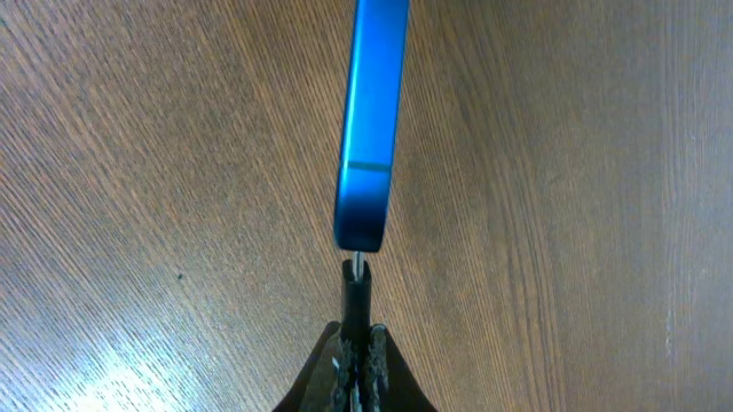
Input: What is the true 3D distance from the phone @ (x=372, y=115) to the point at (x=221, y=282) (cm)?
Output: 14.7 centimetres
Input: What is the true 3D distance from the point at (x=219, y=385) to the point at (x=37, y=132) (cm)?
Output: 13.4 centimetres
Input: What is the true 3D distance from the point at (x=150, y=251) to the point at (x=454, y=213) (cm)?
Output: 15.6 centimetres
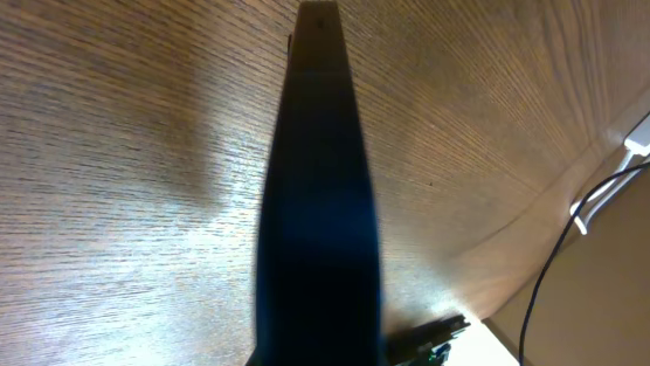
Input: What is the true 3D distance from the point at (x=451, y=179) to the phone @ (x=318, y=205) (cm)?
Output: 23.5 centimetres
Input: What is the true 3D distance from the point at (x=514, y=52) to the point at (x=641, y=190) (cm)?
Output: 84.7 centimetres
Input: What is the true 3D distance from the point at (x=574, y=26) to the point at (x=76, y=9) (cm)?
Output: 25.1 centimetres
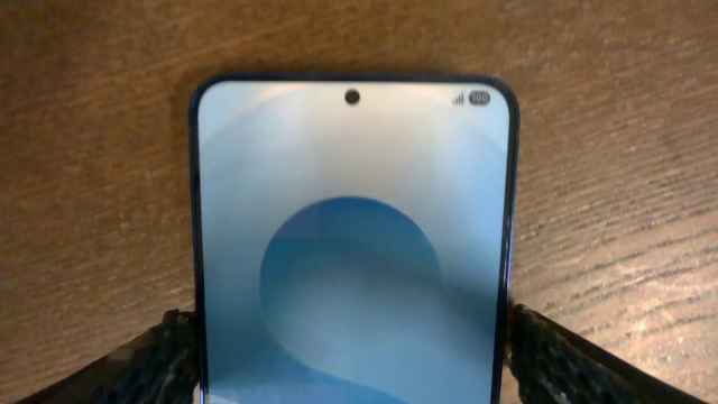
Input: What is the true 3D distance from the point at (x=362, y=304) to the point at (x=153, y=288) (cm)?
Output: 5.5 centimetres
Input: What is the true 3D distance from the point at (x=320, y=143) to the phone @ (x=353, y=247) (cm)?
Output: 2.5 centimetres
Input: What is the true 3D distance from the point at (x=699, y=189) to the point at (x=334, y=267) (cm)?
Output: 9.2 centimetres
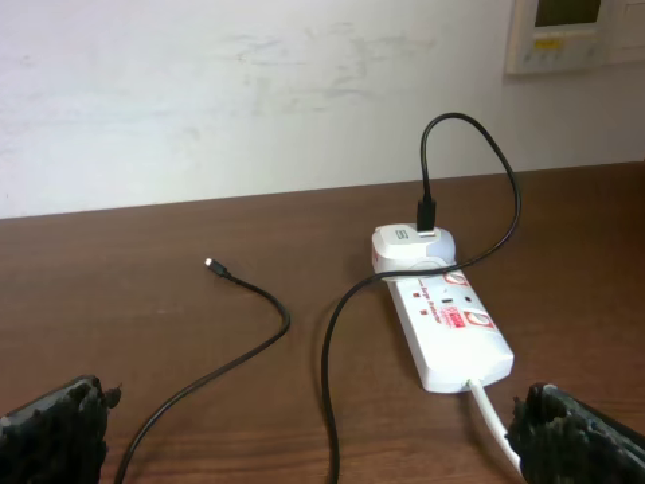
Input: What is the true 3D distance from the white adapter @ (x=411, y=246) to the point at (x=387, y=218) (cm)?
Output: 17.4 centimetres
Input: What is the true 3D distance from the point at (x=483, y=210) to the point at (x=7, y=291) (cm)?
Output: 54.3 centimetres
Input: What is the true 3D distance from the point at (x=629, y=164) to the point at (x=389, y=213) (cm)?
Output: 39.8 centimetres
